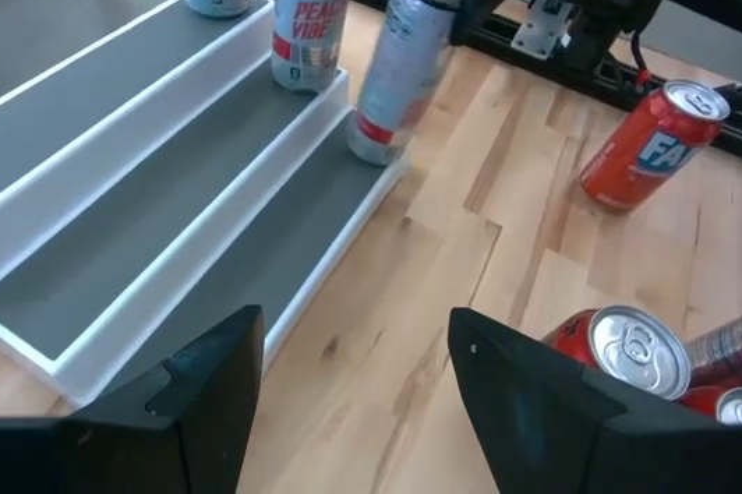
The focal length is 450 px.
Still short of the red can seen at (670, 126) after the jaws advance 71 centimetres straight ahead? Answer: no
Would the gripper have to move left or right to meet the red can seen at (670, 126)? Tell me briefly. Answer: Right, as far as I can tell.
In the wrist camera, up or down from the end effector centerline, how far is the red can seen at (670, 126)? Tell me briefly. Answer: 2.2 centimetres up in the wrist view.
